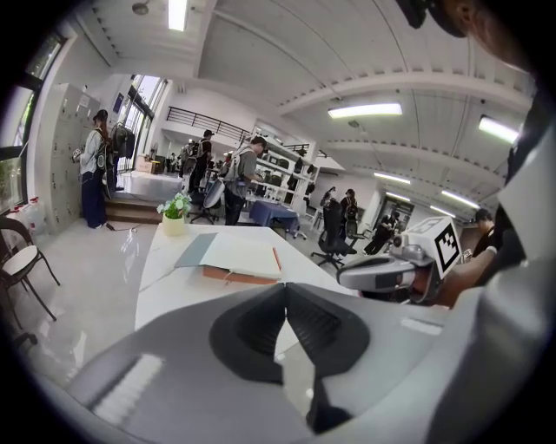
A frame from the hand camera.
Of the notebook at (234,256) and the point at (372,166), which lies nearer to the camera?

The notebook at (234,256).

Give the depth of the point at (381,173) relative to the camera. I need it in feet. A rough figure will do.

About 12 feet.

Could you estimate how far the point at (325,238) is from the camera? I need it in feet. A rough figure will do.

About 7 feet.

how far the notebook at (234,256) from the point at (325,238)
I need it in feet. A rough figure will do.

About 6 feet.

Distance, the point at (314,133) to the point at (381,173)? I need it in feet. A rough figure will do.

About 9 feet.

